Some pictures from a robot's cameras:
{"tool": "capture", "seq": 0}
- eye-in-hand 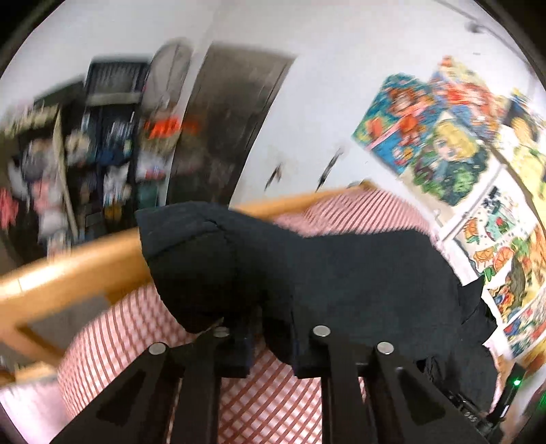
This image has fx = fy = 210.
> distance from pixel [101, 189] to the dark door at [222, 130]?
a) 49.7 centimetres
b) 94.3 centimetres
b) 94.3 centimetres
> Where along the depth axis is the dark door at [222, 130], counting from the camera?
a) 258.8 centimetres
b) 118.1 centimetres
b) 118.1 centimetres
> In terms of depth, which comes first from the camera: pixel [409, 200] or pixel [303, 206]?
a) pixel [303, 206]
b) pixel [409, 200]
a) pixel [303, 206]
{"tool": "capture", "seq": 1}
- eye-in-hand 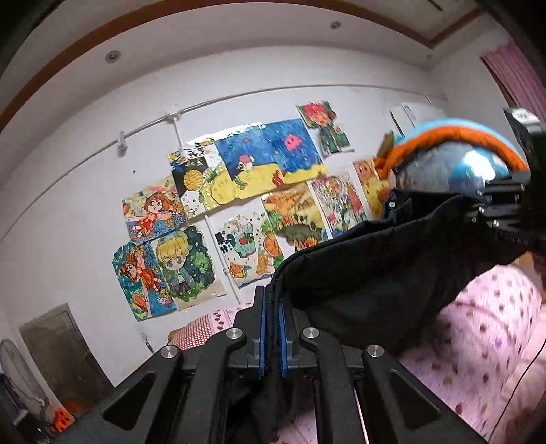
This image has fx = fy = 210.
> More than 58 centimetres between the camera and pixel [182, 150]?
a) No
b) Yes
b) Yes
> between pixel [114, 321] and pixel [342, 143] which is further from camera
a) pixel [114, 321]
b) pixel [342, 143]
b) pixel [342, 143]
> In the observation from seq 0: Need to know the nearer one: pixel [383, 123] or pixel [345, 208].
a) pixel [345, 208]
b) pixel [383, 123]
a) pixel [345, 208]
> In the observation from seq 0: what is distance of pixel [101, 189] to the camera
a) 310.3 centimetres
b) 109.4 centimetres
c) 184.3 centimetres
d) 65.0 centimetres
b) 109.4 centimetres
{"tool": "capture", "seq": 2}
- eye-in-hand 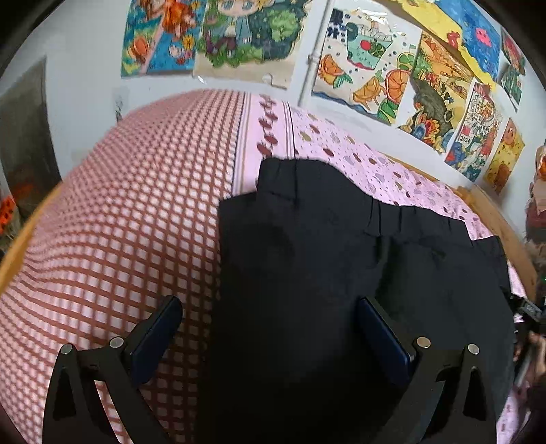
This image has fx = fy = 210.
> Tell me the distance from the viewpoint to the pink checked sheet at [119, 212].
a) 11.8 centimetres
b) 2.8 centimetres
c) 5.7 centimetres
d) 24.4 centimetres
a) 11.8 centimetres
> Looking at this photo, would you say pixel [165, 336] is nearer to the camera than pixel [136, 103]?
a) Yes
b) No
a) Yes
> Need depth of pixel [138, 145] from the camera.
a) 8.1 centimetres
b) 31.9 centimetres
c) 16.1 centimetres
c) 16.1 centimetres
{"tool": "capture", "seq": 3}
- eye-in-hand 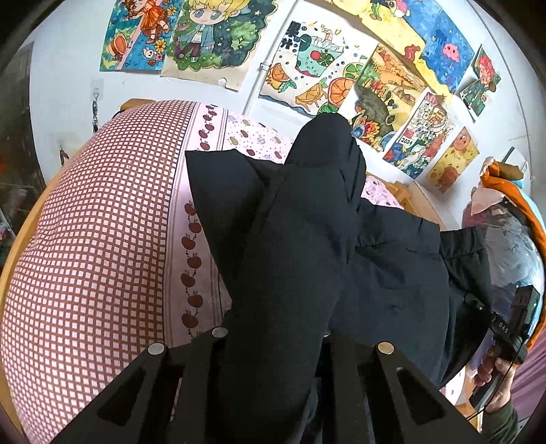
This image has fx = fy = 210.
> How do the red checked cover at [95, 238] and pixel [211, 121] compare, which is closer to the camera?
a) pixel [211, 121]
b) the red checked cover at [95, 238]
b) the red checked cover at [95, 238]
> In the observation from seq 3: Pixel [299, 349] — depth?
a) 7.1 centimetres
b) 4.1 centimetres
a) 7.1 centimetres
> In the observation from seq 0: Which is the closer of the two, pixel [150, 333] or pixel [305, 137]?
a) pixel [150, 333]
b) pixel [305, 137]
a) pixel [150, 333]
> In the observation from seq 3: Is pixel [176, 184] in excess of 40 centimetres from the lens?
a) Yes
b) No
b) No
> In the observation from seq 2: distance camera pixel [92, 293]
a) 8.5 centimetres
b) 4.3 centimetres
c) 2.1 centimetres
a) 8.5 centimetres
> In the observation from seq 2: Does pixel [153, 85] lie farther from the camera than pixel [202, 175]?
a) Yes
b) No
a) Yes
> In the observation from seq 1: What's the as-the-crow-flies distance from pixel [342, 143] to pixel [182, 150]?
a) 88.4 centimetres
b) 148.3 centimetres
a) 88.4 centimetres
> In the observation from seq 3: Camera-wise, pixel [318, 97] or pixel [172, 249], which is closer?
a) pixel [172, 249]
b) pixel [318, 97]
a) pixel [172, 249]
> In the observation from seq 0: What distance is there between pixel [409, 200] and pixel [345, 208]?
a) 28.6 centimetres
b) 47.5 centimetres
b) 47.5 centimetres
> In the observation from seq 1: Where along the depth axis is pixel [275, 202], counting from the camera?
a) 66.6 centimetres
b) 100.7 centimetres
b) 100.7 centimetres
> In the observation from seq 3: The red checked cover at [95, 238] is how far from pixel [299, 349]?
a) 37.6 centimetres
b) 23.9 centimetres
b) 23.9 centimetres
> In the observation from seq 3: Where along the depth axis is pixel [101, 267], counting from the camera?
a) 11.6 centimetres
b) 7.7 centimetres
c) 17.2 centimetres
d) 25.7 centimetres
c) 17.2 centimetres
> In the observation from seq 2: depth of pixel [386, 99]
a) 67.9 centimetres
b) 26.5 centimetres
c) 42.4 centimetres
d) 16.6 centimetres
c) 42.4 centimetres
